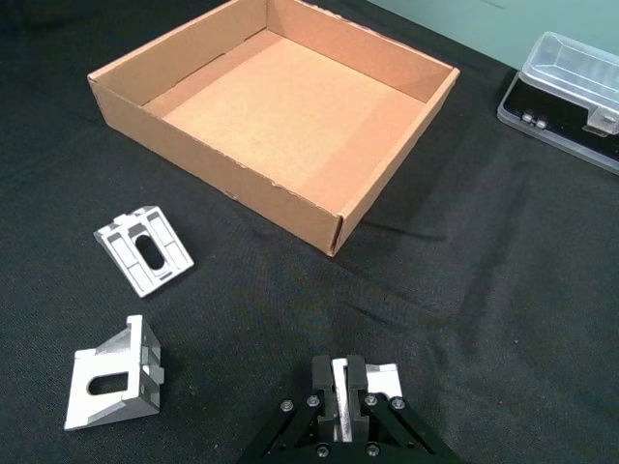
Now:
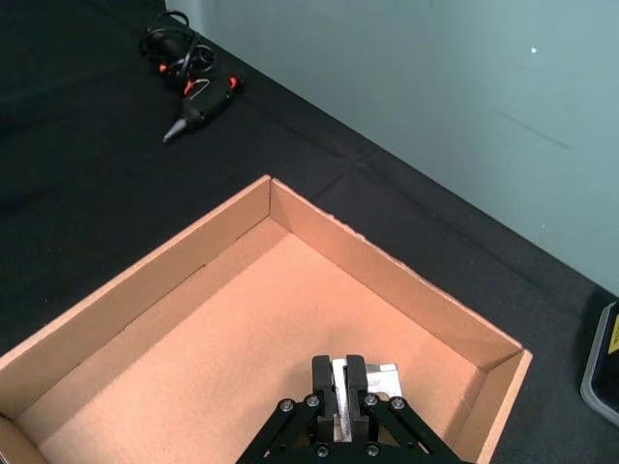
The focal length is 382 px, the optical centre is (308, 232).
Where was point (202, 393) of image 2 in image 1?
[240, 113]
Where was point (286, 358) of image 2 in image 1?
[294, 97]
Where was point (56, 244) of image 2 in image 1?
[108, 44]
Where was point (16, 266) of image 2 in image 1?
[83, 56]
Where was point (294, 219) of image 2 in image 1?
[287, 22]
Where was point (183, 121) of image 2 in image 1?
out of view
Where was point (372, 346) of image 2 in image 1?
[353, 93]
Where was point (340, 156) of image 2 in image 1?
out of view
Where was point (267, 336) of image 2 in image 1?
[279, 88]
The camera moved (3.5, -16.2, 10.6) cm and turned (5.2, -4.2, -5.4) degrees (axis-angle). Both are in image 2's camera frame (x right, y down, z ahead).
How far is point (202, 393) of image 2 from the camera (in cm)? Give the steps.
In image 1: (240, 113)
Lens distortion: small
Without the rotation = (240, 113) rotated by (-5.2, 4.2, 5.4) degrees = (279, 147)
Shift in y = 147 − 393 = -246 px
Pixels from centre = 147 − 232 = -85 px
Depth = (focal length × move down − pixels from centre × move ahead) / shift = (382 × (-16.2) − (-85) × 10.6) / (-246) = (-6188.4 − (-901)) / (-246) = -5287.4 / (-246) = 21.5 cm
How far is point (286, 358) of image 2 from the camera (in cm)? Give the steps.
In image 1: (294, 97)
Lens distortion: small
Without the rotation = (294, 97) rotated by (-5.2, 4.2, 5.4) degrees = (333, 135)
Shift in y = 135 − 358 = -223 px
Pixels from centre = 135 − 232 = -97 px
Depth = (focal length × move down − pixels from centre × move ahead) / shift = (382 × (-16.2) − (-97) × 10.6) / (-223) = (-6188.4 − (-1028.2)) / (-223) = -5160.2 / (-223) = 23.1 cm
